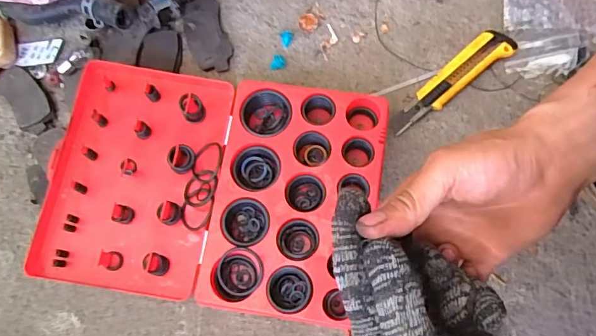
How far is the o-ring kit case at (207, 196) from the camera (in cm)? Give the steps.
Edge pixels: (55, 150), (377, 205)
Physical size parallel to the image plane ≈ 34.0 cm
Apparent size = sqrt((377 - 55)^2 + (205 - 150)^2) = 327 px
Focal length ≈ 460 px
Distance = focal length * physical size / apparent size = 460 * 34.0 / 327 = 47.8 cm
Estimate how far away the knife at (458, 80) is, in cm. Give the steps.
Edge pixels: (390, 129), (511, 37)
Physical size parallel to the image plane ≈ 16.9 cm
Apparent size = sqrt((511 - 390)^2 + (129 - 37)^2) = 152 px
Distance = focal length * physical size / apparent size = 460 * 16.9 / 152 = 51.1 cm
